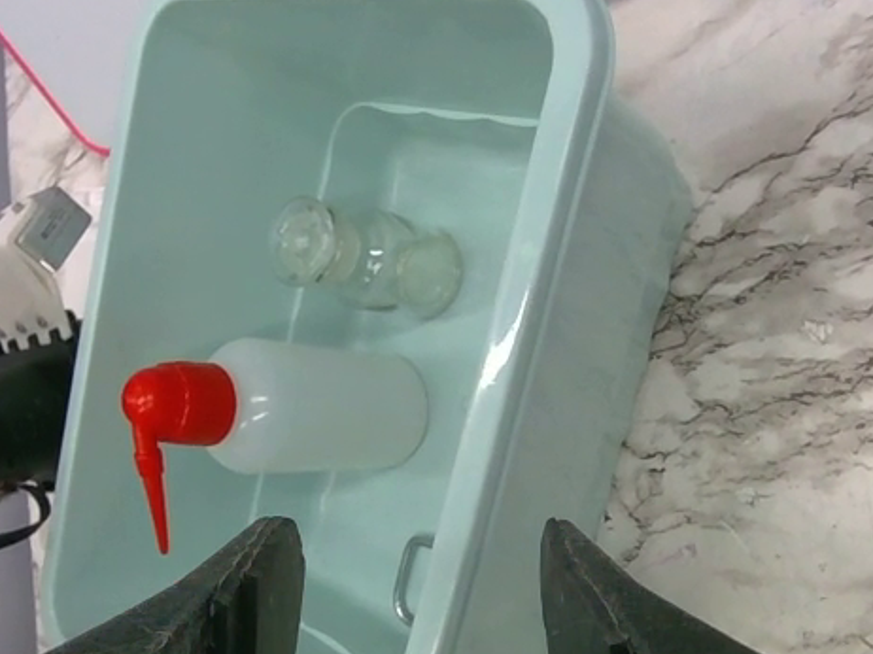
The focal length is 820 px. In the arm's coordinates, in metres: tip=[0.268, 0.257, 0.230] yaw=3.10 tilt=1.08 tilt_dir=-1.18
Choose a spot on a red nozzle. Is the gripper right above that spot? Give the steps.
Red nozzle: at (191, 405)
Spot straight below the gripper: (773, 506)
Gap right in the image: about -0.174 m
Gap up in the image: about 0.040 m
Image right, in the arm's axes = (cos(yaw), sin(yaw)) = (cos(3.10), sin(3.10)) = (-0.999, 0.042)
Image up, in the arm's axes = (-sin(yaw), cos(yaw)) = (-0.042, -0.999)
Move = gap right * image right + gap up * image up = -0.174 * (-0.999, 0.042) + 0.040 * (-0.042, -0.999) = (0.172, -0.047) m
Target = tip + move = (0.268, 0.257) + (0.172, -0.047) = (0.440, 0.210) m
Length of the move = sqrt(0.172^2 + (-0.047)^2) = 0.178 m
Lined up (within 0.02 m)? 0.178 >= 0.02, so no
